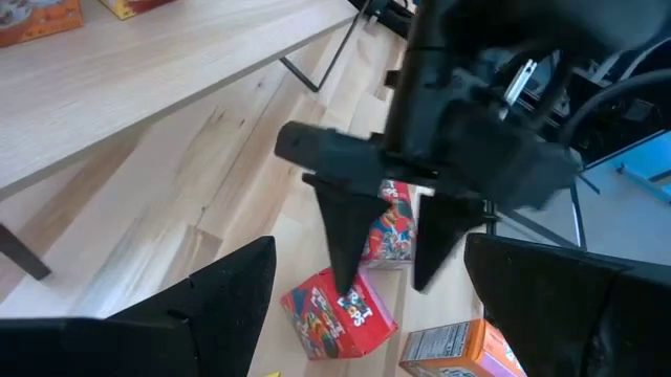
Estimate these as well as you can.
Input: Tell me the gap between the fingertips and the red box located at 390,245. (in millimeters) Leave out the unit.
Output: 312
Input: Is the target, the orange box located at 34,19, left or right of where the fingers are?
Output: left
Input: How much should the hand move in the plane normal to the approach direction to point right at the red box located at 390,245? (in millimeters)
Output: right 52 and down 147
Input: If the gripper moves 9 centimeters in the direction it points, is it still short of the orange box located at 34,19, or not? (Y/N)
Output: Y
